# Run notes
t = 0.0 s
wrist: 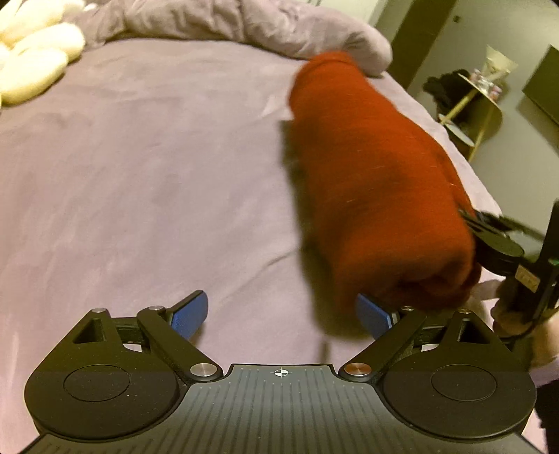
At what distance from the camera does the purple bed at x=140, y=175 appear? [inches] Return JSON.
{"value_in": 8.9}

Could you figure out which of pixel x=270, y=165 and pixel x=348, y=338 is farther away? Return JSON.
{"value": "pixel x=270, y=165"}

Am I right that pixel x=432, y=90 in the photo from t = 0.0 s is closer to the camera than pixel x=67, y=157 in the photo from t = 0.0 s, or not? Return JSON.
{"value": false}

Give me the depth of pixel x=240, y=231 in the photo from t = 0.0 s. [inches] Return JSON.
{"value_in": 8.6}

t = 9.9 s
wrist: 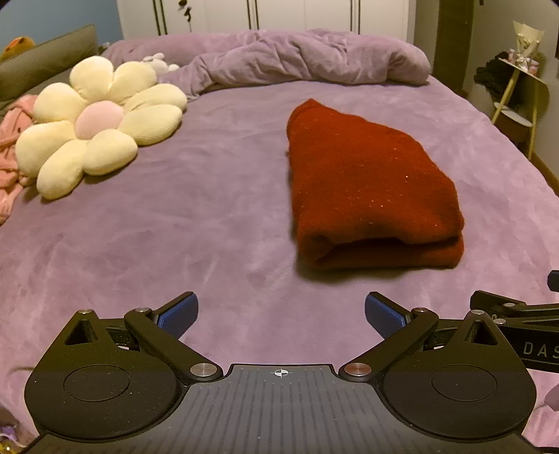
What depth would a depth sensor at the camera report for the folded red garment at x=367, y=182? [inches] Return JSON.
{"value_in": 10.7}

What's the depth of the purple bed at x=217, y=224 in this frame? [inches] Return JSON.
{"value_in": 14.7}

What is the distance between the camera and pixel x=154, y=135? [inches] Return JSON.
{"value_in": 22.5}

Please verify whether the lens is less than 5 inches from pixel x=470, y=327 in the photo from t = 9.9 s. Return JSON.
{"value": true}

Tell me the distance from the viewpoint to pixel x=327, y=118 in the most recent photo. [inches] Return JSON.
{"value_in": 15.0}

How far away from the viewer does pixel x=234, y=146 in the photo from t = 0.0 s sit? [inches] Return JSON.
{"value_in": 11.4}

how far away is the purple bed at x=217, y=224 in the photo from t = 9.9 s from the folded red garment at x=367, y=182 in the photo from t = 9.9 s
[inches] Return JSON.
{"value_in": 8.5}

